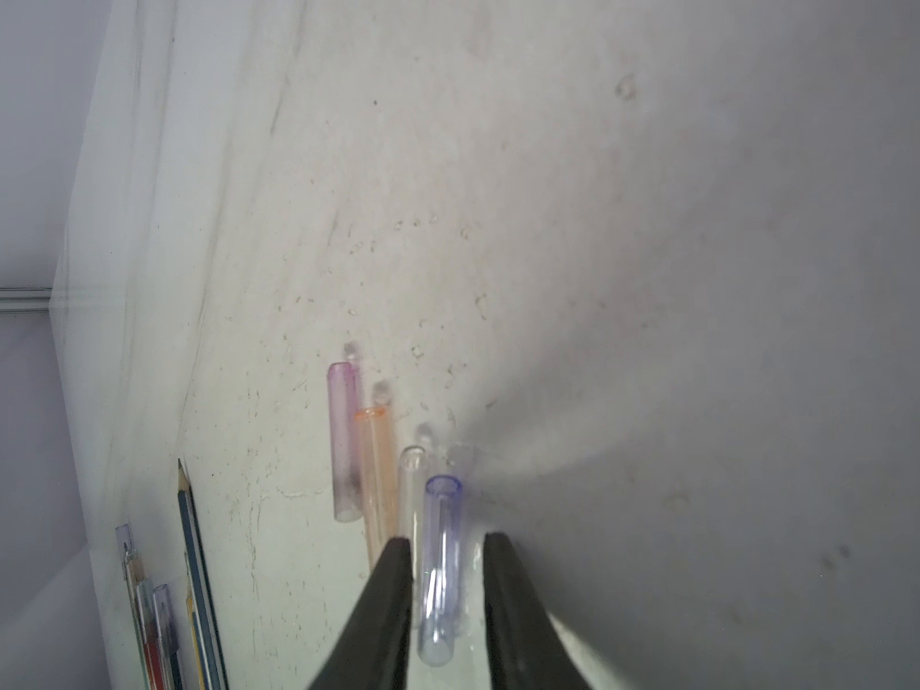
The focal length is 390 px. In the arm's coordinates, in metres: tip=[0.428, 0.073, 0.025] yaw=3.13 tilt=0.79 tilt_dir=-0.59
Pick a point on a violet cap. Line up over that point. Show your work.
Violet cap: pixel (436, 604)
Spot straight below the gripper: (468, 540)
Gap right in the image: about -0.008 m
Gap up in the image: about -0.019 m
Image right, in the arm's axes = (cos(yaw), sin(yaw)) = (cos(3.13), sin(3.13)) = (-1.000, 0.012)
Image up, in the arm's axes = (-sin(yaw), cos(yaw)) = (-0.012, -1.000)
Move = gap right * image right + gap up * image up = -0.008 * (-1.000, 0.012) + (-0.019) * (-0.012, -1.000) = (0.008, 0.019) m
Goal = tip + move = (0.428, 0.073) + (0.008, 0.019) = (0.436, 0.092) m
Distance to move = sqrt(0.008^2 + 0.019^2) = 0.021 m
Lined up already (within 0.02 m)? 0.021 >= 0.02, so no
